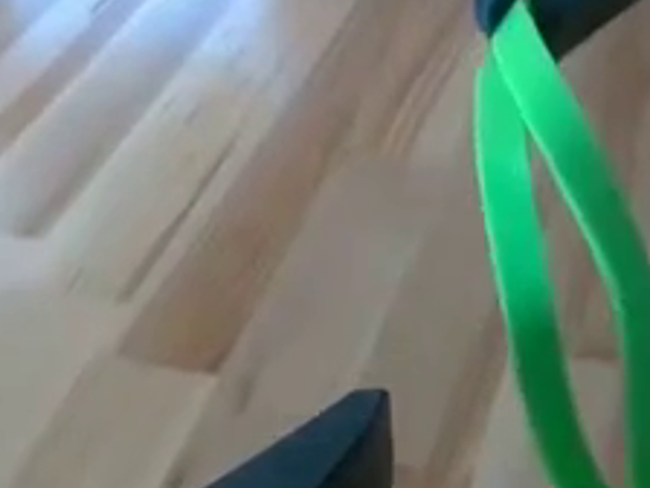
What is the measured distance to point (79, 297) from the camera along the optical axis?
34.4 cm

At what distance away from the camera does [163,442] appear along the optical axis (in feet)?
0.96

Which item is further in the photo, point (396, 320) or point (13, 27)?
point (13, 27)

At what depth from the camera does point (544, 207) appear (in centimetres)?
34.2

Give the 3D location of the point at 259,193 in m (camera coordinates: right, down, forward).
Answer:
(-0.023, -0.019, 0.371)

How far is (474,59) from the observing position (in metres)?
0.41

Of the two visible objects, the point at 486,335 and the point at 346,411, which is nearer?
the point at 346,411

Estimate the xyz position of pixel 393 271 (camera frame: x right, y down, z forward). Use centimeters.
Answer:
(2.5, 1.0, 33.0)

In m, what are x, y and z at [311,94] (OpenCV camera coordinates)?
(-0.004, -0.064, 0.412)

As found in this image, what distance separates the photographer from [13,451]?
30.1cm

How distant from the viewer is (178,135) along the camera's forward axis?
40.4 cm

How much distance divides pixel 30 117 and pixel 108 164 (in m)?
0.05

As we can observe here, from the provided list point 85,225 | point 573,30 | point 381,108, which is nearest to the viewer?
point 573,30

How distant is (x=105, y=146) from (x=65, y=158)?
1.6 cm

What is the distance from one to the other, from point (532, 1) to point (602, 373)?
0.19 metres

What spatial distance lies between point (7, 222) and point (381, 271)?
5.70 inches

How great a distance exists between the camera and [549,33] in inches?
4.79

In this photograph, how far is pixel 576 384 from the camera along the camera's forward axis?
0.928ft

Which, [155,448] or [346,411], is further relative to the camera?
[155,448]

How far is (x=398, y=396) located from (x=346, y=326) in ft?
0.11

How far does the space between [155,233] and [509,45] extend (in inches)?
10.38

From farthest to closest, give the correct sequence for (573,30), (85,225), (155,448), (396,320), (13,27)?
1. (13,27)
2. (85,225)
3. (396,320)
4. (155,448)
5. (573,30)

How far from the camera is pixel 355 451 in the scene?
0.09 metres
